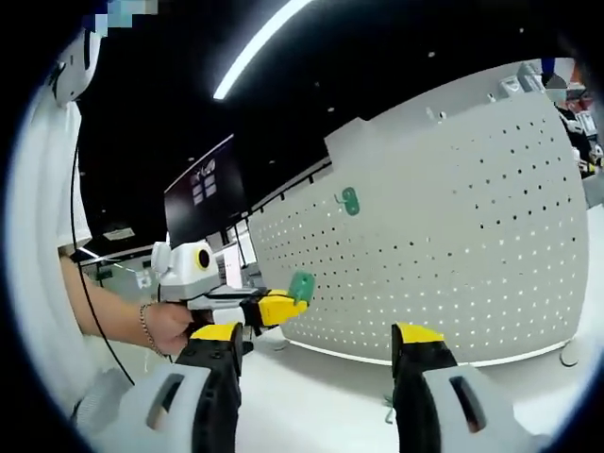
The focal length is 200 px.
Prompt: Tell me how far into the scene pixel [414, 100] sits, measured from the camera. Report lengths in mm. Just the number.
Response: 2100

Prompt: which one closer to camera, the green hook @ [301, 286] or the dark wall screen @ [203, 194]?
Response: green hook

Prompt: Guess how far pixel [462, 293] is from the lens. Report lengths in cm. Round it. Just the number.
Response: 21

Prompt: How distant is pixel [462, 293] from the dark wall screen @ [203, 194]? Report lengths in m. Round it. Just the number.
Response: 0.92

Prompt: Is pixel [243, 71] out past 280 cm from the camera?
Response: no

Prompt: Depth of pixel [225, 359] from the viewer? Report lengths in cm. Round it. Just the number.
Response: 7

